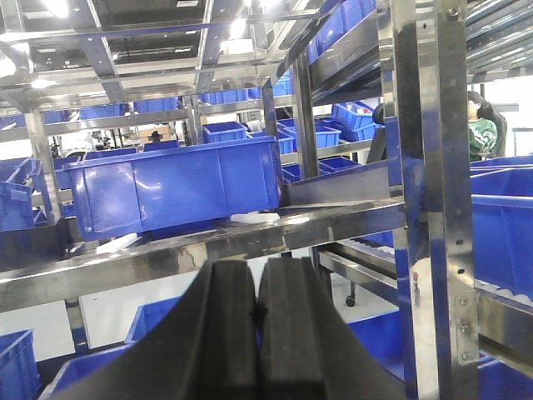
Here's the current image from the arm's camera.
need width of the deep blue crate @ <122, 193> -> around 16.5 cm
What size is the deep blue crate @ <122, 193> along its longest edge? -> around 44.1 cm
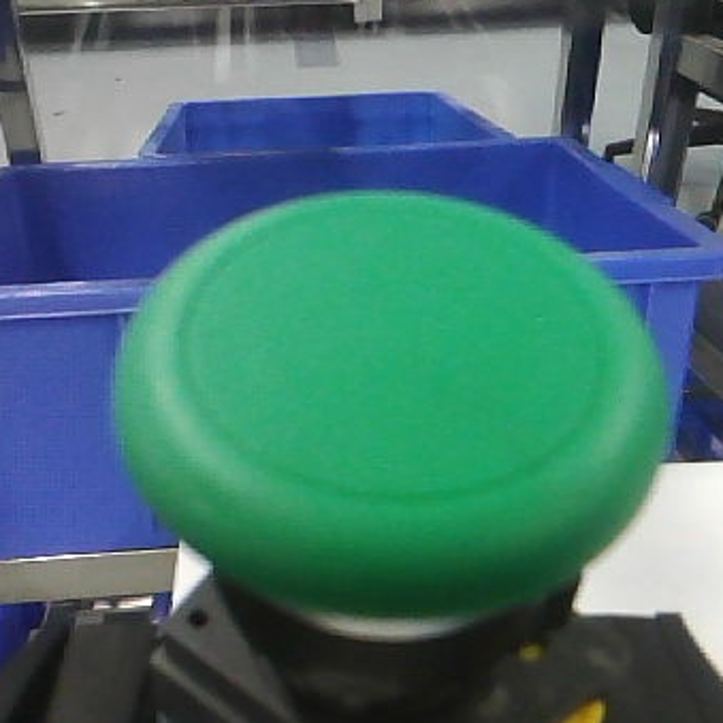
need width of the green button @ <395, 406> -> around 4.4 cm
